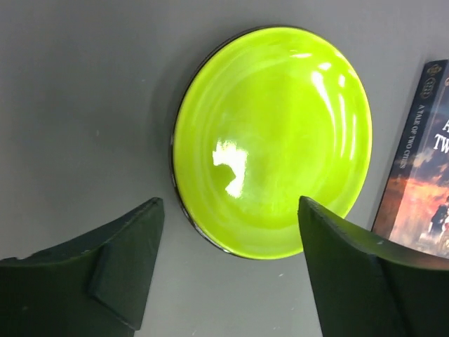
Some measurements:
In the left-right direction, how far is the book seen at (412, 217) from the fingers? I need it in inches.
Probably 6.8 in to the right.
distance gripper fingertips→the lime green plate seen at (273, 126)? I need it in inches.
I'd put it at 2.9 in.
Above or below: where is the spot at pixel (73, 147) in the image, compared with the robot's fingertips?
The spot at pixel (73, 147) appears above the robot's fingertips in the image.
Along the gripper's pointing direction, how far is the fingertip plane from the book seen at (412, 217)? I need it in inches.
About 2.0 in.
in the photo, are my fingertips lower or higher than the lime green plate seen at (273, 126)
In the photo, the fingertips appear lower than the lime green plate seen at (273, 126).
